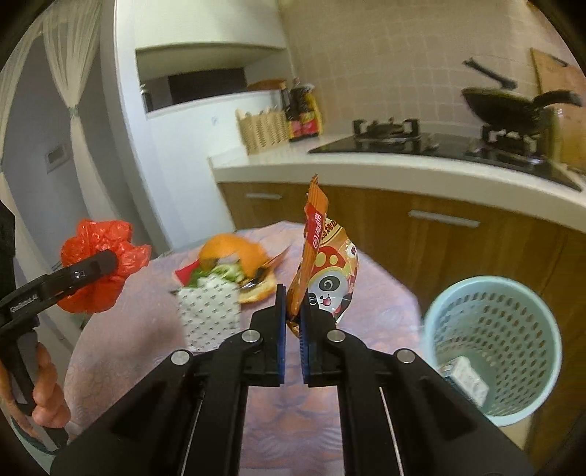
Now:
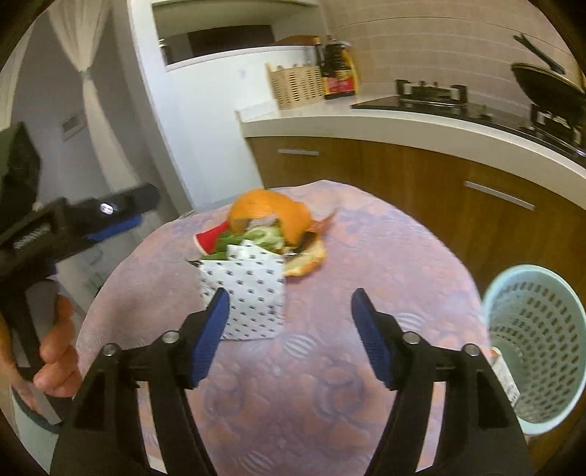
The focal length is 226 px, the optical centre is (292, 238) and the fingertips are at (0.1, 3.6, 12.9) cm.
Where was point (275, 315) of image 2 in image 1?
[235, 329]
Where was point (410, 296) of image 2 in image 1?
[347, 313]
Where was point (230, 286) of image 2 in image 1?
[200, 307]
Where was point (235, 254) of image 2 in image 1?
[204, 284]
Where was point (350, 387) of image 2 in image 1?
[297, 385]
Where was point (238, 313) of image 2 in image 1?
[208, 328]
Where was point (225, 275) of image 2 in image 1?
[196, 299]
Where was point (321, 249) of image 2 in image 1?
[273, 281]
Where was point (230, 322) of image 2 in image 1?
[202, 336]
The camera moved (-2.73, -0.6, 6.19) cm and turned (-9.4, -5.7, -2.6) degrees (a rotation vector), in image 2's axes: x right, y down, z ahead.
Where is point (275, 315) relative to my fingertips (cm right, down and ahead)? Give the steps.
In image 1: (235, 329)
Lens distortion: too large to triangulate
Estimated depth ≈ 18.2 cm
Right of the camera ≈ -1.4 cm
Down from the camera ≈ 6.4 cm
Offset = (right, down, depth) − fingertips = (-1.4, 6.4, 18.2) − (0.1, 3.6, 12.9) = (-1.5, 2.8, 5.3) cm
Between the fingers? no
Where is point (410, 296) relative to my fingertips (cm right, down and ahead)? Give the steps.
In image 1: (347, 313)
Lens distortion: too large to triangulate
Estimated depth ≈ 19.2 cm
Right of the camera ≈ 11.4 cm
Down from the camera ≈ 5.5 cm
Offset = (right, down, depth) − fingertips = (11.4, 5.5, 19.2) − (0.1, 3.6, 12.9) = (11.3, 1.9, 6.3) cm
Between the fingers? no
